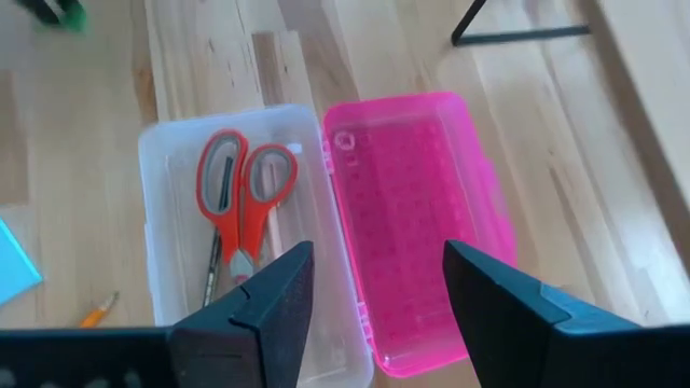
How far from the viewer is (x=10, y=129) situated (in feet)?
0.890

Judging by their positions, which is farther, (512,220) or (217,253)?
(512,220)

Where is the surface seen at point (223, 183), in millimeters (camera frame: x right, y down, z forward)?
(-97, -9, 270)

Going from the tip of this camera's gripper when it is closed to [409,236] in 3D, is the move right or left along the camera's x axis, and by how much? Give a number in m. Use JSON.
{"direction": "right", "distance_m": 0.041}

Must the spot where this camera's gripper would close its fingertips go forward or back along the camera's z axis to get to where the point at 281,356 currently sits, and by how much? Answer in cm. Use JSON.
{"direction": "back", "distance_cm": 3.9}

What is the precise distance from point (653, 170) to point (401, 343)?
20.7 centimetres

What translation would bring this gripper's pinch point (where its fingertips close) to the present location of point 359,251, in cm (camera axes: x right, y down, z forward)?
(-0.3, 2.9, 18.7)

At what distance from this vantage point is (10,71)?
0.927 ft

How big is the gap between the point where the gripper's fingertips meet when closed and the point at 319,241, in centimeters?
18.6

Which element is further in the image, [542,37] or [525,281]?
[542,37]

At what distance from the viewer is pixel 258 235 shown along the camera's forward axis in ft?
0.872

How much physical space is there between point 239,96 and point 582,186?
35.1 cm

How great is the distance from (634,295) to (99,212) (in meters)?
0.483

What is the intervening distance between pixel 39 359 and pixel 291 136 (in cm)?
27.2

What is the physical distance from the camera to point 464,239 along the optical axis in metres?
0.313

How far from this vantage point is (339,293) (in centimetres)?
28.4

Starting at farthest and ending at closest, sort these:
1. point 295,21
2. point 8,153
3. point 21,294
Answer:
point 295,21
point 8,153
point 21,294

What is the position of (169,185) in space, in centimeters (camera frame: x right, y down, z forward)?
(-14.6, -0.8, 28.3)

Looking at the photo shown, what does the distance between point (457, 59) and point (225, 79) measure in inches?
9.28

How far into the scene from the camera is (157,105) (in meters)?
0.297

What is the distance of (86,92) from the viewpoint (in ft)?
0.950

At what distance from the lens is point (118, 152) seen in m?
0.282

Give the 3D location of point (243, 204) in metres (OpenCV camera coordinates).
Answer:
(-0.081, 0.006, 0.265)

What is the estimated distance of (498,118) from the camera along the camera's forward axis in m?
0.360

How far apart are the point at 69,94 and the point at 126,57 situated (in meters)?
0.055

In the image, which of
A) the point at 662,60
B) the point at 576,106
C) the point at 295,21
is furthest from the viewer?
the point at 576,106

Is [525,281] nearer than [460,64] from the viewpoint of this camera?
Yes
